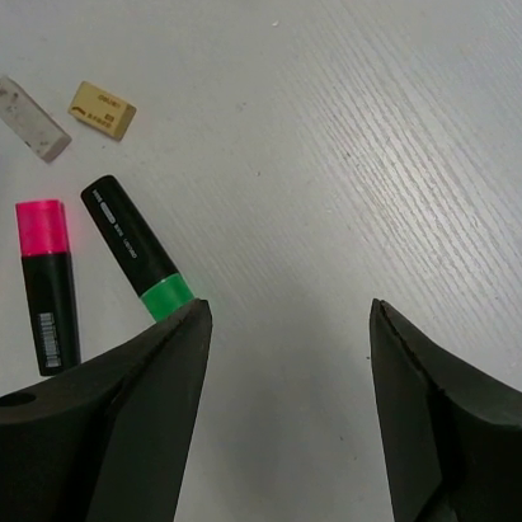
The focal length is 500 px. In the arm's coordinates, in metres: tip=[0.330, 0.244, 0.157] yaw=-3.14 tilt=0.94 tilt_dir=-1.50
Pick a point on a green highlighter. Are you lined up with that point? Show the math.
Green highlighter: pixel (136, 249)
Going straight down, the gripper lands at: (320, 297)
Error right in the picture: about -0.106 m
Error up in the picture: about 0.026 m
Picture right, in the arm's axes = (cos(yaw), sin(yaw)) = (cos(-3.14), sin(-3.14)) = (-1.000, -0.002)
Picture up, in the arm's axes = (-sin(yaw), cos(yaw)) = (0.002, -1.000)
Move = error right * picture right + error up * picture up = -0.106 * (-1.000, -0.002) + 0.026 * (0.002, -1.000) = (0.106, -0.026) m
Target = tip + move = (0.330, 0.244) + (0.106, -0.026) = (0.436, 0.218) m
Length of the move = sqrt(0.106^2 + (-0.026)^2) = 0.109 m
Lined up (within 0.02 m)? 0.109 >= 0.02, so no
